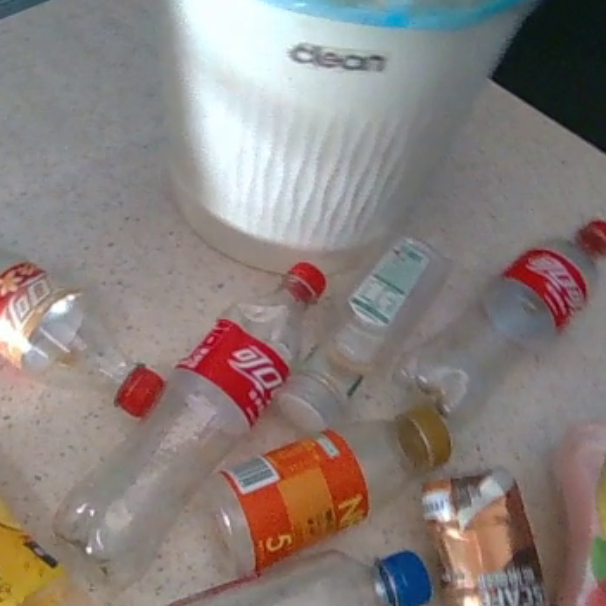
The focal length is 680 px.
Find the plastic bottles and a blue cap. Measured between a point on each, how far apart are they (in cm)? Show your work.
Plastic bottles: pixel (221, 389), depth ≈ 41.7 cm
Blue cap: pixel (403, 580), depth ≈ 37.7 cm
Offset in the image plane ≈ 14.4 cm
Depth offset = 41.7 − 37.7 = 4.0 cm
Straight-line distance = √(offset in the image plane² + depth offset²) = √(14.4² + 4.0²) = 14.9 cm
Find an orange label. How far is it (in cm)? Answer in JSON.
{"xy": [297, 489], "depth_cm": 38.2}
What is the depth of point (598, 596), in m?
0.37
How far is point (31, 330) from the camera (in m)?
0.43
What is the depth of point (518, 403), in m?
0.50
